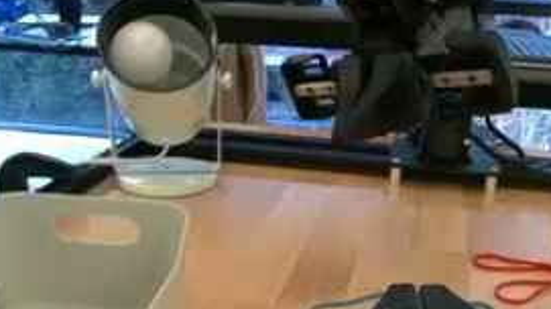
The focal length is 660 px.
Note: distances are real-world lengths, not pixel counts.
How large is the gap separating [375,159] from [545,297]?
0.295m

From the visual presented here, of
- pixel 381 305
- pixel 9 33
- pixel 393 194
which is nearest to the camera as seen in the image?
pixel 381 305

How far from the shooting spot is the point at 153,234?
436 mm

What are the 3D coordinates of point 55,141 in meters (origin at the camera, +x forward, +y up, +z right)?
(3.317, 0.057, -1.055)

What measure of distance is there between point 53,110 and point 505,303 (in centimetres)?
311.2

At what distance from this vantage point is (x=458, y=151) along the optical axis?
72.5 cm

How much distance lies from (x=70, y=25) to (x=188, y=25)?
4.965ft

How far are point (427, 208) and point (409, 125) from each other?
202mm

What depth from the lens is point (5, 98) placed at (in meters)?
3.345

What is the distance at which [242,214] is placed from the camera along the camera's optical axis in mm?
647

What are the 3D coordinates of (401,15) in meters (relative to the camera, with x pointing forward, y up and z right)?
(0.480, 0.100, 0.092)

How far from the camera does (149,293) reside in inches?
17.74

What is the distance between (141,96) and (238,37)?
0.445 m

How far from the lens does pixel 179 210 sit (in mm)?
428

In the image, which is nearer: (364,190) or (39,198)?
(39,198)

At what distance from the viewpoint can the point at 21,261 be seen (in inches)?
17.87

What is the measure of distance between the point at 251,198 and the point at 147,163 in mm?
118

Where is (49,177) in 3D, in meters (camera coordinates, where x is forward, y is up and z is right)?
(0.674, -0.024, -0.221)

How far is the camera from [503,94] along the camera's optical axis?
1.491 feet

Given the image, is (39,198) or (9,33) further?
(9,33)

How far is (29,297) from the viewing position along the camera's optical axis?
0.463 metres

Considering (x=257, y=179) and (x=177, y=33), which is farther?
(x=257, y=179)

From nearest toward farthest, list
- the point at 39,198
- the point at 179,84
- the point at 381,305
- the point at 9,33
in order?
the point at 381,305, the point at 39,198, the point at 179,84, the point at 9,33
